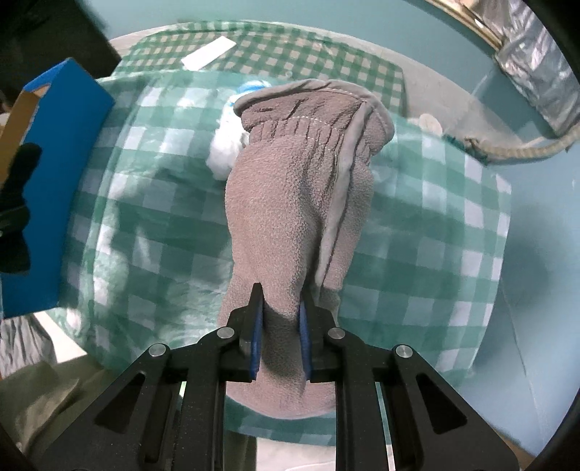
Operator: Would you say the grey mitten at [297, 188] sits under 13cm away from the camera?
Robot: yes
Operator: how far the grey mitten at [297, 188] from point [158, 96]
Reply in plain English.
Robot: Looks like 24.6cm.
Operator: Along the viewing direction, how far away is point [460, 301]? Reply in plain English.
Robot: Approximately 19.3cm.
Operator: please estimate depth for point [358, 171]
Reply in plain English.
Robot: I'd say 10.1cm.
